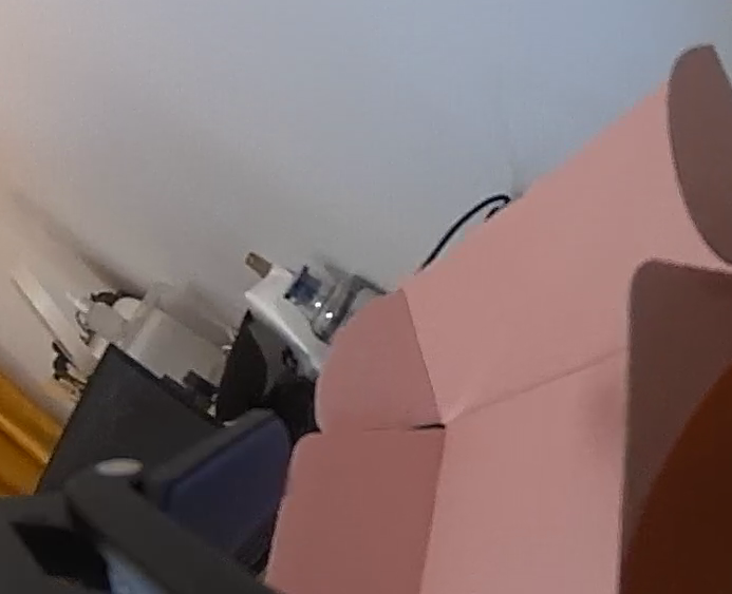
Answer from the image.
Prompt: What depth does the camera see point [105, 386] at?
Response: 70.9 cm

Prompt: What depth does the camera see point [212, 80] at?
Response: 54.9 cm

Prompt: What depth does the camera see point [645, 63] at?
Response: 32.5 cm

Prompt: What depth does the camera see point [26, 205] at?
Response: 119.6 cm

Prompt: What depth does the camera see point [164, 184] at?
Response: 78.5 cm

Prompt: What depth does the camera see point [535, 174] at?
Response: 44.6 cm

